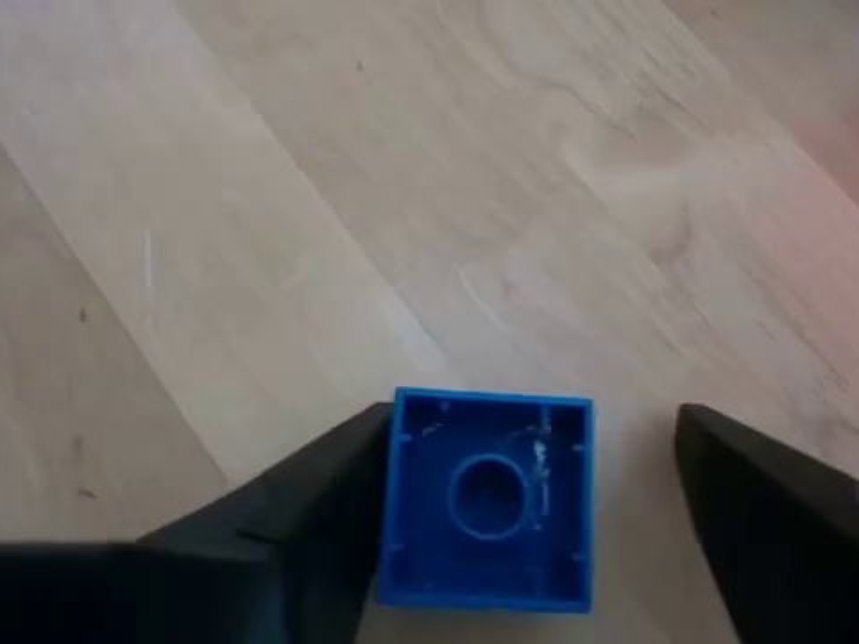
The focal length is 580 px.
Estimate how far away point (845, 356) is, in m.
0.120
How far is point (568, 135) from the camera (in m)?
0.128
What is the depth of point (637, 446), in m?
0.112
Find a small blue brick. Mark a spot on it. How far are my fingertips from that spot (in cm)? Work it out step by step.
Where the fingertips would meet: pixel (540, 423), depth: about 10.9 cm
Small blue brick: pixel (487, 501), depth: about 9.2 cm
Forward = object depth - fingertip depth = 9.2 - 10.9 = -1.7 cm
Right of the fingertips: about -1.0 cm
Down from the fingertips: about 1.0 cm
Straight-line distance = sqrt(forward^2 + right^2 + down^2) = sqrt((-1.7)^2 + (-1.0)^2 + 1.0^2) = 2.2 cm
